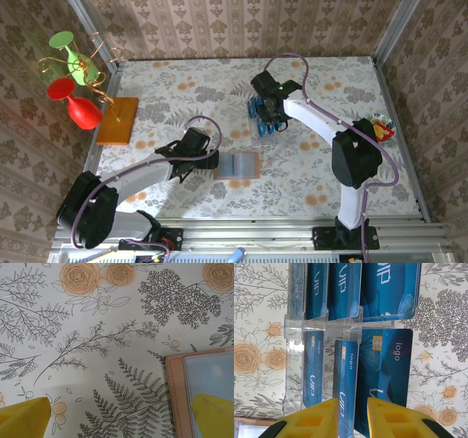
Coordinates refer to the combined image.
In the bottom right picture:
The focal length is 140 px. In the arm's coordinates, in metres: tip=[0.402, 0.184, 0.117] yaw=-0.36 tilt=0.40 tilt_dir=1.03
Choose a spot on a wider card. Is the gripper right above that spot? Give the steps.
Wider card: at (386, 369)
Going straight down, the gripper lands at: (352, 396)
Offset right in the picture ≈ 0.023 m
Offset up in the picture ≈ 0.022 m
Picture right, in the arm's axes = (cos(yaw), sin(yaw)) = (cos(-0.36), sin(-0.36)) = (0.936, -0.352)
Picture up, in the arm's axes = (-sin(yaw), cos(yaw)) = (0.352, 0.936)
Move = offset right * picture right + offset up * picture up = 0.023 * (0.936, -0.352) + 0.022 * (0.352, 0.936) = (0.029, 0.012) m
New position = tip + move = (0.402, 0.184) + (0.029, 0.012) = (0.431, 0.196) m
Length of the move = sqrt(0.029^2 + 0.012^2) = 0.031 m
Lined up (within 0.02 m)? 0.031 >= 0.02, so no
